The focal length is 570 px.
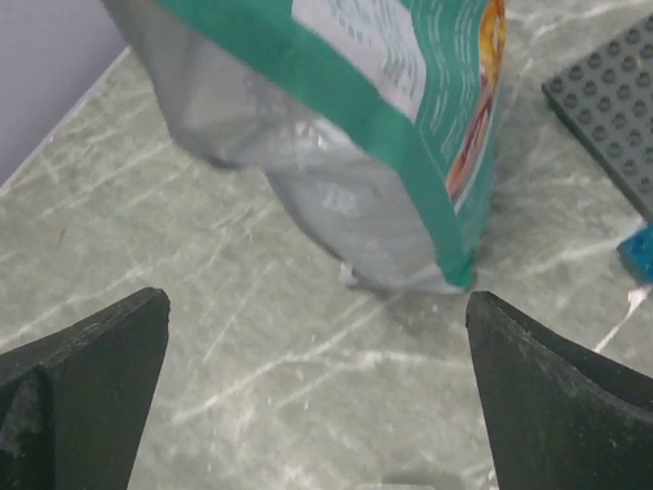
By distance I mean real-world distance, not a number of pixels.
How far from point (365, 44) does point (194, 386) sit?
1.143ft

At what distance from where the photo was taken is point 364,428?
1.341 feet

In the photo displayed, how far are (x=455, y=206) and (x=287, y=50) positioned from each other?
16.5 cm

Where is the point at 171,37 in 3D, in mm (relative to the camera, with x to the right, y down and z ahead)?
(-39, -52, 140)

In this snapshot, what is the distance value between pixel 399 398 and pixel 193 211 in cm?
23.7

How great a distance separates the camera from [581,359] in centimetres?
9.7

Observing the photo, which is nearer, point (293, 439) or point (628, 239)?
point (628, 239)

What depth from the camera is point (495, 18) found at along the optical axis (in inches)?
11.38

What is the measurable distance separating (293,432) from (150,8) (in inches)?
13.88

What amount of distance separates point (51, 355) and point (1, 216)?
542mm

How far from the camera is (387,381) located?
412 millimetres

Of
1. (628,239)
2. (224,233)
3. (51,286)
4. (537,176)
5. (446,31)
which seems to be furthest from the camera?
(51,286)

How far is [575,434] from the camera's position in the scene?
0.273 feet

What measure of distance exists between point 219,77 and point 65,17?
1.576ft

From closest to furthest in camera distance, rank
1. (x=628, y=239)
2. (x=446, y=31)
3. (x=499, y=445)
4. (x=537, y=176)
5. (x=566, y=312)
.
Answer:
1. (x=499, y=445)
2. (x=446, y=31)
3. (x=628, y=239)
4. (x=566, y=312)
5. (x=537, y=176)

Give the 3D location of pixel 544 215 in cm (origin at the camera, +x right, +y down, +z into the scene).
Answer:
(15.9, -2.1, 41.0)

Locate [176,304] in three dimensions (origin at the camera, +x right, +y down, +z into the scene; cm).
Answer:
(-12.6, 5.0, 48.0)

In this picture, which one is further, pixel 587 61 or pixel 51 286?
pixel 51 286

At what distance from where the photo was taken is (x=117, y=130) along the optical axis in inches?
21.57

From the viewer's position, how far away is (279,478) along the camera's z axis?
41.7 centimetres

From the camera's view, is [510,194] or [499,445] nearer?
[499,445]

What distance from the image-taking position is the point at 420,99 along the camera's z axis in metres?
0.210

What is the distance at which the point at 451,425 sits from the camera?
1.285 feet
